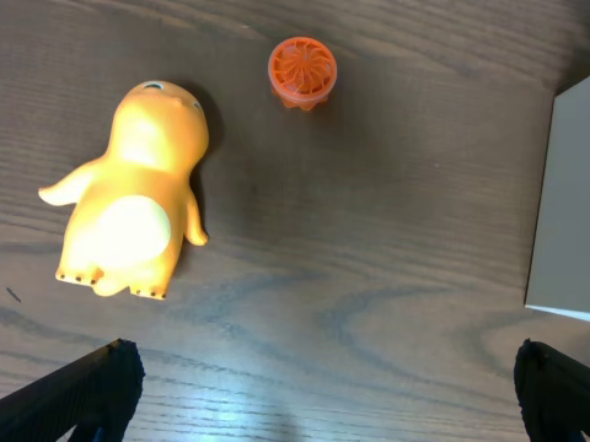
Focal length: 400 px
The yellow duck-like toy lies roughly 17.7 cm from the fingertips.
